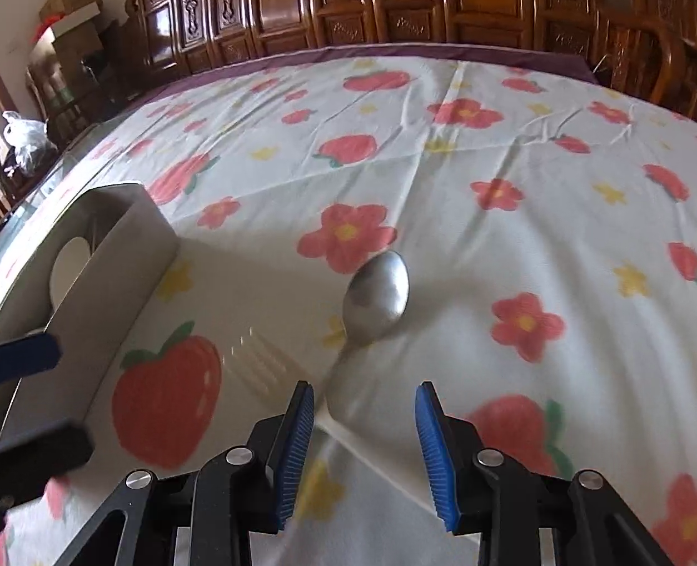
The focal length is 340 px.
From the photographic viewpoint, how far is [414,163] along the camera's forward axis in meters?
0.232

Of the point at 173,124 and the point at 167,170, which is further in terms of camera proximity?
the point at 173,124

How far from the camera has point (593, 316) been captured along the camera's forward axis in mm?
137

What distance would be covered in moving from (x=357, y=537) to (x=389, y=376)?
69 millimetres

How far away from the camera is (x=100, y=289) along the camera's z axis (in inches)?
6.51

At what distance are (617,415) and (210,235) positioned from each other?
0.262 meters

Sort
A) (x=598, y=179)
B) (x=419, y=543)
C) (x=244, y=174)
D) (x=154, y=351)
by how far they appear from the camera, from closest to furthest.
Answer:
(x=419, y=543)
(x=154, y=351)
(x=598, y=179)
(x=244, y=174)

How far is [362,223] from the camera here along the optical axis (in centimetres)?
20.3

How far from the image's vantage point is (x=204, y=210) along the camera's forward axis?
0.819ft

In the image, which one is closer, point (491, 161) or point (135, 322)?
point (135, 322)

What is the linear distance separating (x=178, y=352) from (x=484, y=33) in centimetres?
109.6

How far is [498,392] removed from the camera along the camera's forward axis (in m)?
0.127

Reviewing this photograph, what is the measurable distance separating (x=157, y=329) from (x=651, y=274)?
29.8 cm

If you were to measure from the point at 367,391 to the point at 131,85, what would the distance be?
207.9 cm

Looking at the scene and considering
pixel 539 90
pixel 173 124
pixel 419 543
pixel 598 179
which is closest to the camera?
pixel 419 543

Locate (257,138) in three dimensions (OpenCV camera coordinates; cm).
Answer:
(-9.1, -14.4, 31.1)

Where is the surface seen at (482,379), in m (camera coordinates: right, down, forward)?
(0.056, 0.040, 0.132)

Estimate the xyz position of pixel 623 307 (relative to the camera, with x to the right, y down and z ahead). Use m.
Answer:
(0.142, 0.010, 0.135)

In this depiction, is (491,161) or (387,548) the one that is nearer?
(387,548)

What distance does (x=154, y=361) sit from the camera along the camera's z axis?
171mm

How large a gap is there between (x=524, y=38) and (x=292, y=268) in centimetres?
103.4

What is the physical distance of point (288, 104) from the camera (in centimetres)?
35.5

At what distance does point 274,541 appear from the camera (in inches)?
4.16
